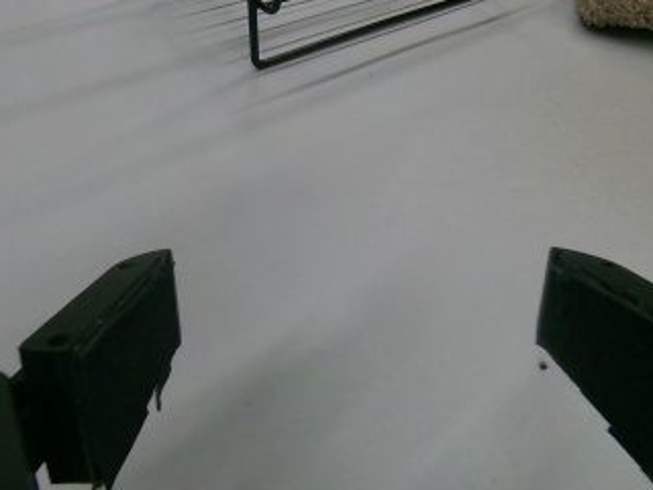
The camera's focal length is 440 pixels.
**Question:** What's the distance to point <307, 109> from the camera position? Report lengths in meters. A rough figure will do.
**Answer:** 0.22 meters

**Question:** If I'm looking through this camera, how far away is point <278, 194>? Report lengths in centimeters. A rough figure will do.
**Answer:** 18 centimeters

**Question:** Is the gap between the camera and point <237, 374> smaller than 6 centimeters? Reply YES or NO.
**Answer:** NO

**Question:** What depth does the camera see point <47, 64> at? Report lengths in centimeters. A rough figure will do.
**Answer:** 22 centimeters

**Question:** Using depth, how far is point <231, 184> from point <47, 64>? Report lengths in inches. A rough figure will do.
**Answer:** 5 inches

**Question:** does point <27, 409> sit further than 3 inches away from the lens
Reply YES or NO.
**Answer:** NO

